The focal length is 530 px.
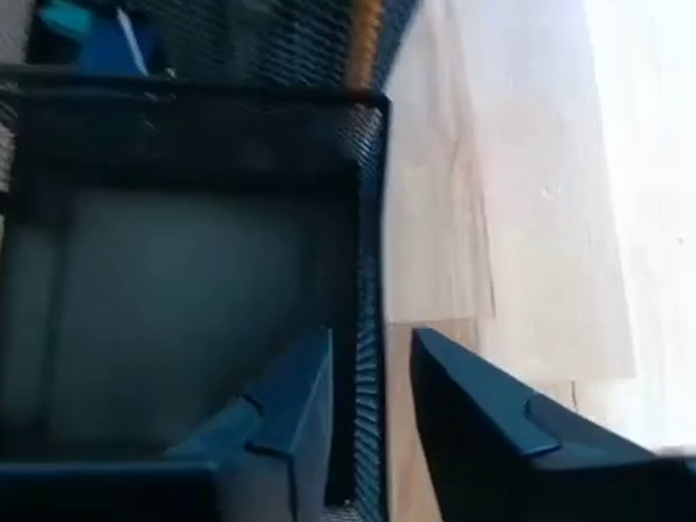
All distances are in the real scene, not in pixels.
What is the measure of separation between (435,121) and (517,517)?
0.456 feet

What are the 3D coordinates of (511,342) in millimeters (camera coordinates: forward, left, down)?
(170, -52, 26)

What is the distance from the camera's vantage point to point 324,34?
0.162m

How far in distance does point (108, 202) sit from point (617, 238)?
6.48 inches

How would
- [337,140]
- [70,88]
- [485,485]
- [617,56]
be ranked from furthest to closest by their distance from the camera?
[617,56]
[337,140]
[70,88]
[485,485]

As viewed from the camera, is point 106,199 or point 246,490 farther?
point 106,199

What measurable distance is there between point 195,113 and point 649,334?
15.8cm

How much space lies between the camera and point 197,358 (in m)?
0.155

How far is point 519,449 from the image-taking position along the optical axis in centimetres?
6.2

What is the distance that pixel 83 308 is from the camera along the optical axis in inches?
5.99

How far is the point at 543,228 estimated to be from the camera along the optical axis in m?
0.177

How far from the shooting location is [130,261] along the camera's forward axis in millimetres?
155

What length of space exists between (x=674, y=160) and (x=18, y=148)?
211 mm

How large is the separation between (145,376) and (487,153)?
0.129m

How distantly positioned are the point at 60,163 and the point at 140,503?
0.475 ft

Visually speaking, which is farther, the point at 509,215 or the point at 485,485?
the point at 509,215

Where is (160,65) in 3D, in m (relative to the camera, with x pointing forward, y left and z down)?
(0.161, 0.058, -0.061)

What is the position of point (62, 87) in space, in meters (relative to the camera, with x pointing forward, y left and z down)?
(0.126, 0.070, -0.043)

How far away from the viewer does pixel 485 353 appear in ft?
0.550

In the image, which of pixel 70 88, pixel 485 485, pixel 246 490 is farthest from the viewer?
pixel 70 88

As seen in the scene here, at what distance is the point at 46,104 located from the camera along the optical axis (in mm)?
130

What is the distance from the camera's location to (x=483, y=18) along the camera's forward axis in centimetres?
18.7

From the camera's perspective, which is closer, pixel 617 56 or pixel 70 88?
pixel 70 88
